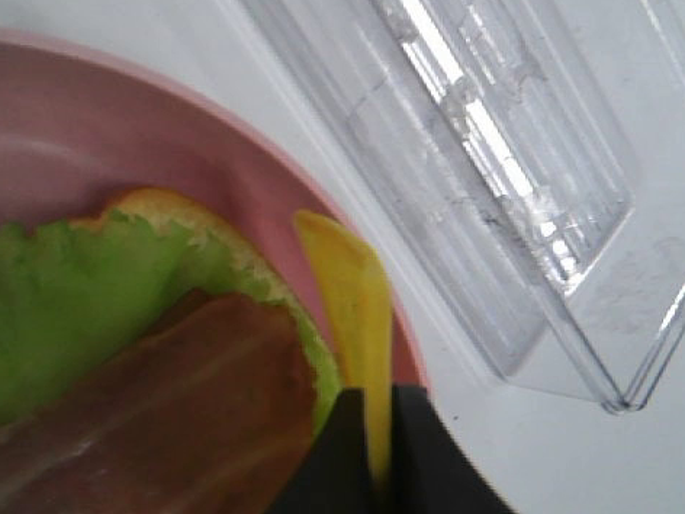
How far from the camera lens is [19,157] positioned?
168 millimetres

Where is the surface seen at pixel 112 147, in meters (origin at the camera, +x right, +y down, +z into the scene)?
(-0.055, -0.026, 0.175)

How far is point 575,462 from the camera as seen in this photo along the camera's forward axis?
0.913 feet

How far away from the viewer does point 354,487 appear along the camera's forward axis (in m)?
0.086

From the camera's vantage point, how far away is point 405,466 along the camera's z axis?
9.1 cm

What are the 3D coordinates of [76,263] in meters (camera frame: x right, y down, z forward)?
(-0.055, 0.001, 0.153)

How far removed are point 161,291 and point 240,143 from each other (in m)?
0.041

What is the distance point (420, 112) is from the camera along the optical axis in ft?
0.638

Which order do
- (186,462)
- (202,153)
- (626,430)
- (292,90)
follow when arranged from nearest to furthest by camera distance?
(186,462) → (202,153) → (292,90) → (626,430)

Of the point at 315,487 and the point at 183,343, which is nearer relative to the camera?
the point at 315,487

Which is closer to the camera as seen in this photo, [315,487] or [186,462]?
[315,487]

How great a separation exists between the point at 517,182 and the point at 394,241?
6.9cm

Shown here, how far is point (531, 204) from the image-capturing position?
0.918 feet

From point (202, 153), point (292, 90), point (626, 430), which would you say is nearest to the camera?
point (202, 153)

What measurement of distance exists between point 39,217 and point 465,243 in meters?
0.136

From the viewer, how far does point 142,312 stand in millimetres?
158

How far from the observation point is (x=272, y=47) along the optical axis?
8.66 inches

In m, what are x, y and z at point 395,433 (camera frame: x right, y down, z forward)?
(0.007, 0.025, 0.100)

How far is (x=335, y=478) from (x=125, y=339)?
0.081 metres

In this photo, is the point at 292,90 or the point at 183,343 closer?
the point at 183,343

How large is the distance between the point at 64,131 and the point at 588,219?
0.700ft

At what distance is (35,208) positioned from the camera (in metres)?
0.169

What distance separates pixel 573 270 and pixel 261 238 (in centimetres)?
15.6
